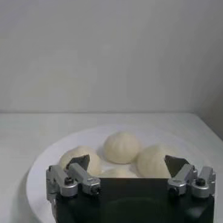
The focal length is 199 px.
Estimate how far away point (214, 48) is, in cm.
55.4
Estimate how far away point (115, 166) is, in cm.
38.4
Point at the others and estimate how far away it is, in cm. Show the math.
Position in the image: (122, 147)
Opposite edges: (104, 147), (141, 147)
Span in pixels = 141 - 104 = 37 px
Real span ~ 7.4 cm
Depth = focal length * real span / span in pixels = 199 * 7.4 / 37 = 39.8 cm
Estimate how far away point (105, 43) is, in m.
0.545
